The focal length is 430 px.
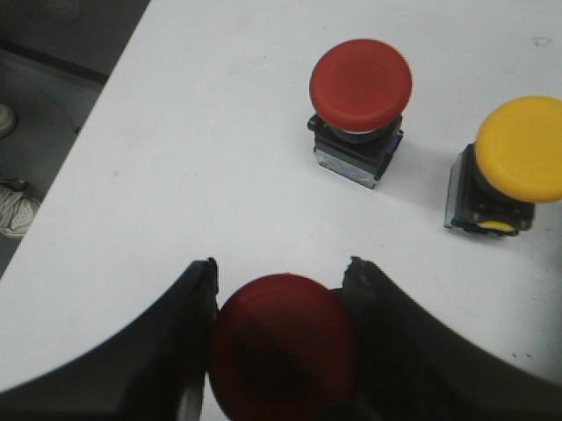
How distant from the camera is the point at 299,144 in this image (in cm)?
24.3

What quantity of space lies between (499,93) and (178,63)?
187 millimetres

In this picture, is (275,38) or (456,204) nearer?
(456,204)

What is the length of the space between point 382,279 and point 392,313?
0.019 m

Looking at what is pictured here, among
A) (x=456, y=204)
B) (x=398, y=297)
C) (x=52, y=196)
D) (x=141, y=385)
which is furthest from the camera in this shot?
(x=52, y=196)

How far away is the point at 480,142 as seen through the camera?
0.152m

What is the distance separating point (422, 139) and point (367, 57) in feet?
0.269

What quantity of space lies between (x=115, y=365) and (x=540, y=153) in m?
0.143

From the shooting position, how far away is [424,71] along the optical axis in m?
0.243

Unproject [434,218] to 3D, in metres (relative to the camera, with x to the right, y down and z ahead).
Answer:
(0.077, 0.014, 0.219)

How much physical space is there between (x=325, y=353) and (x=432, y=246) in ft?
0.427

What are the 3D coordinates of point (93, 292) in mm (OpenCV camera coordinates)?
(-103, 55, 236)

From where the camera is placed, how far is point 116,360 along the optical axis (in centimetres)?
7.1

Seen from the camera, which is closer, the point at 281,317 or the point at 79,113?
the point at 281,317

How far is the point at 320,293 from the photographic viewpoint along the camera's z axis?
0.358 feet

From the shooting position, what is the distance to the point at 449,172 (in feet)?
0.738

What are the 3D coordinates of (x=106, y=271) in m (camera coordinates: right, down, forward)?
(-0.096, 0.044, 0.238)

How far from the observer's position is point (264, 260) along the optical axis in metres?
0.227

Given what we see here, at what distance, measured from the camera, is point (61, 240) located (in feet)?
0.813

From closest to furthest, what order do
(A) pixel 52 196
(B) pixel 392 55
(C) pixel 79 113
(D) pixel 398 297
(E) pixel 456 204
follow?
1. (D) pixel 398 297
2. (B) pixel 392 55
3. (E) pixel 456 204
4. (A) pixel 52 196
5. (C) pixel 79 113

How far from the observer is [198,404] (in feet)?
0.337

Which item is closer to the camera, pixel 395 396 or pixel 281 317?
pixel 395 396

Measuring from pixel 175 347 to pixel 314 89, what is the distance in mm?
114
